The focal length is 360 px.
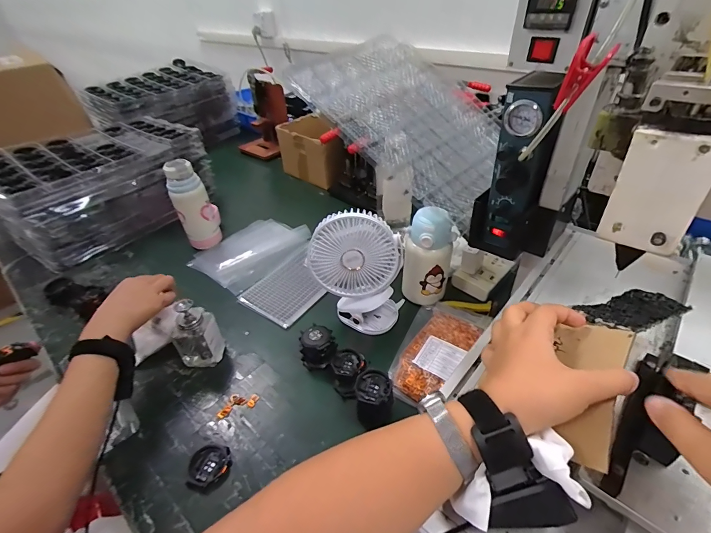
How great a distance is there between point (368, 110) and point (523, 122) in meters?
0.318

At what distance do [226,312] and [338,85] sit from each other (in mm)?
478

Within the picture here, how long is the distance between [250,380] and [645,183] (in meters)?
0.534

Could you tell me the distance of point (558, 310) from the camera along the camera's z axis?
1.055 feet

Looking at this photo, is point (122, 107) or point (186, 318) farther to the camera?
point (122, 107)

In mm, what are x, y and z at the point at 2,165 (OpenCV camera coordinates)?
(-776, -222, 787)

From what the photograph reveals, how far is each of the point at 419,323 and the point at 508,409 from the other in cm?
38.0

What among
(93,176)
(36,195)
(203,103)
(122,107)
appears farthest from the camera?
(203,103)

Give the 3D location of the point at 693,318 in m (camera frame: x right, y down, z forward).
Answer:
(0.380, 0.058, 0.403)

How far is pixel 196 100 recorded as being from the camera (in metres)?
1.402

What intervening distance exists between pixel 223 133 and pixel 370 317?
115.8 cm

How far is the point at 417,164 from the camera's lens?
0.644 meters

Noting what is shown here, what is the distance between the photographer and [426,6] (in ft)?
4.025

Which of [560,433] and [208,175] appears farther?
[208,175]

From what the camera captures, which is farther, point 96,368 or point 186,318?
point 186,318

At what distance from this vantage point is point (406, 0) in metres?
1.197

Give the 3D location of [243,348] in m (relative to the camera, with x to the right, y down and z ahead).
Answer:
(-0.189, 0.138, 0.606)

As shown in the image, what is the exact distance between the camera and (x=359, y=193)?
39.12 inches

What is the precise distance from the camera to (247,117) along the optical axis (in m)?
1.501

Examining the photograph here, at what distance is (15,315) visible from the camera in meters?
1.700

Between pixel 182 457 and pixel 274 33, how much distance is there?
1.685m

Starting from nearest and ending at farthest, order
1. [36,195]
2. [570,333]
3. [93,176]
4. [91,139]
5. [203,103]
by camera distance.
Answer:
1. [570,333]
2. [36,195]
3. [93,176]
4. [91,139]
5. [203,103]

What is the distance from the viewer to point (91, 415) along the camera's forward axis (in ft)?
1.312
